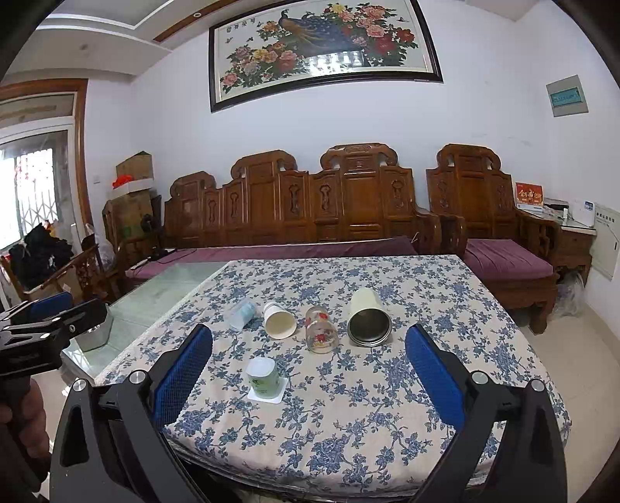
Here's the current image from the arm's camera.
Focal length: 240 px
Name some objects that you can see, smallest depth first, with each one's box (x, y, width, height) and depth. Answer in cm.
floral tablecloth: [97, 256, 474, 244]; 29.8 cm
white paper cup: [246, 357, 34, 42]; 34.1 cm
white square coaster: [247, 377, 41, 27]; 39.5 cm
clear glass cup: [305, 319, 34, 35]; 46.3 cm
white paper cup: [347, 288, 45, 59]; 48.3 cm
clear glass cup: [304, 305, 27, 22]; 50.2 cm
white paper cup: [264, 301, 33, 39]; 51.5 cm
wooden sofa: [164, 143, 300, 111]; 150.7 cm
cardboard box: [104, 190, 49, 52]; 162.7 cm
cardboard box: [116, 151, 37, 29]; 174.7 cm

